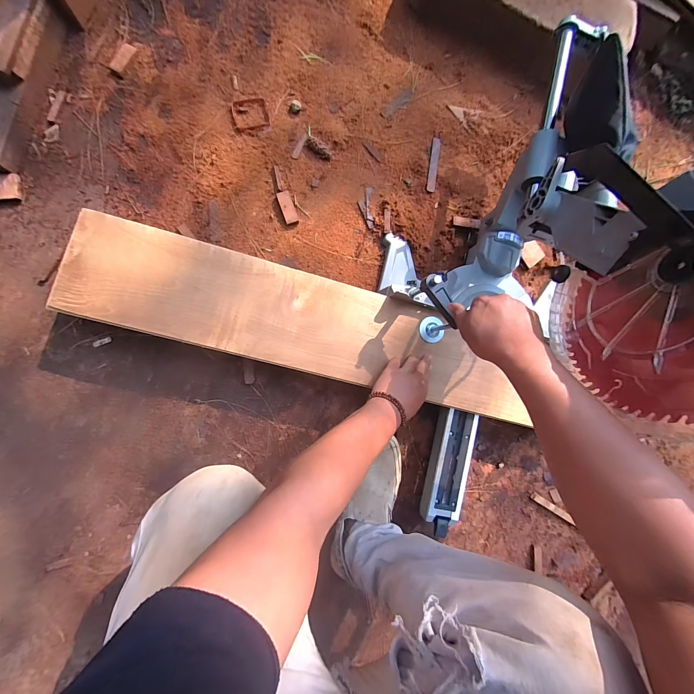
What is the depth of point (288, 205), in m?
0.630
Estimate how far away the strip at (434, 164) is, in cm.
68.9
